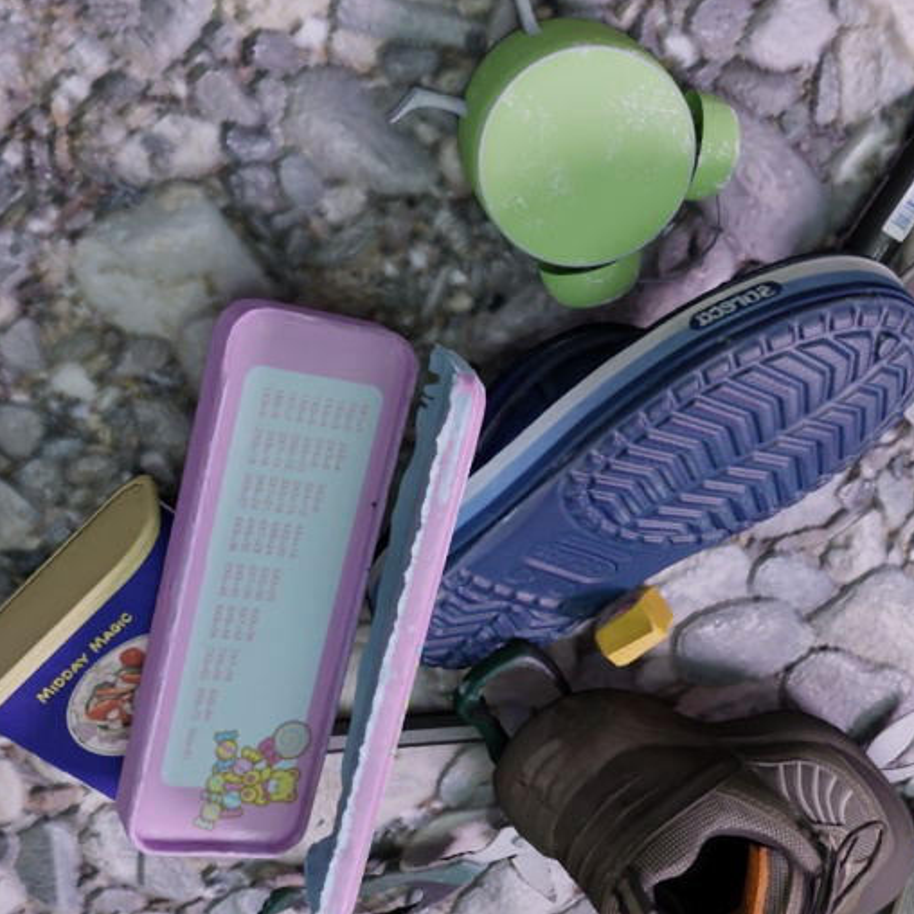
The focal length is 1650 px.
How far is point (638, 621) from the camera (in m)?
0.675
